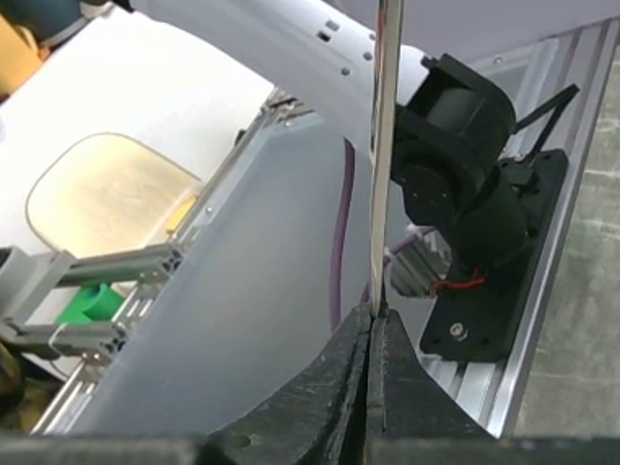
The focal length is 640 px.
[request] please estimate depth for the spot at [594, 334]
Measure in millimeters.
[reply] 378
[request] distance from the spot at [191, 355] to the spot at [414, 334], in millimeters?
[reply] 267
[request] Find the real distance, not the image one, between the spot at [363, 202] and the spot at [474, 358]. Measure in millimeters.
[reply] 274
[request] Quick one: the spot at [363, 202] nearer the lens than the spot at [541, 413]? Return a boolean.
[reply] false
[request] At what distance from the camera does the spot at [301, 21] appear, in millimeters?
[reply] 391
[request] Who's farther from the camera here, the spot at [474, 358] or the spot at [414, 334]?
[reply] spot at [414, 334]
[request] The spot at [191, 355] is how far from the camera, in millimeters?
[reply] 663
